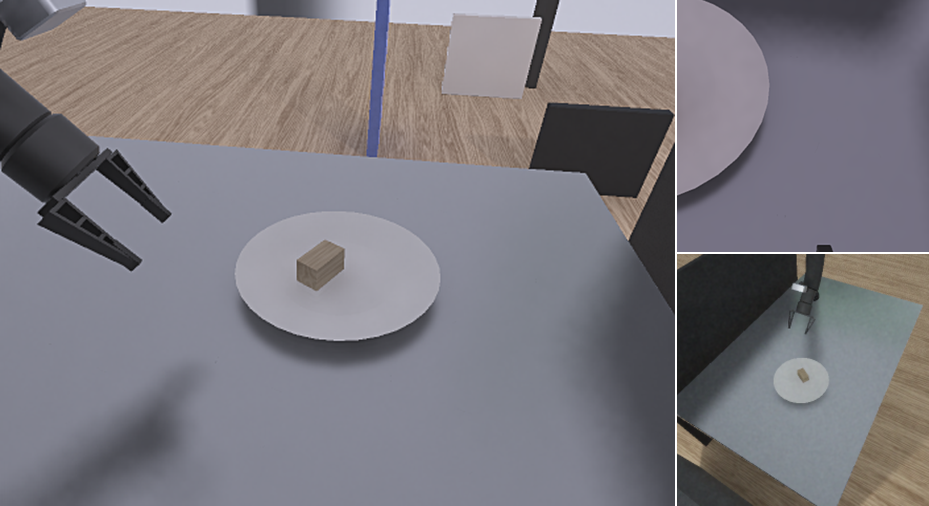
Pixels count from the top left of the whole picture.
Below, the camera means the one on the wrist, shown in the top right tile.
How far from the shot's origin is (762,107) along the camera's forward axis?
324mm

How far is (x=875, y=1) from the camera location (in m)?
0.45

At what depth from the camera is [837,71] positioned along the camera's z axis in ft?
1.26

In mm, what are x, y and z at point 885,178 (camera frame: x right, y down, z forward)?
(72, 46, 334)

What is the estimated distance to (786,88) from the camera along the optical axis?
36.3 centimetres

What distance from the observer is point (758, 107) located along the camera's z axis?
32.4 cm

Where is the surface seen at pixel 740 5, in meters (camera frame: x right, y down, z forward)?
(-0.073, -0.140, 0.409)

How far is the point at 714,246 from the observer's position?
0.28m

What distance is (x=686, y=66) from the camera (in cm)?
35.0

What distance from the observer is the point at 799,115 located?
350 millimetres

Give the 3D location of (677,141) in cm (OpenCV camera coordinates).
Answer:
(-11.2, 1.4, 30.9)

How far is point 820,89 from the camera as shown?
370mm

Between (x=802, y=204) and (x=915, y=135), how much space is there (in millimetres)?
133
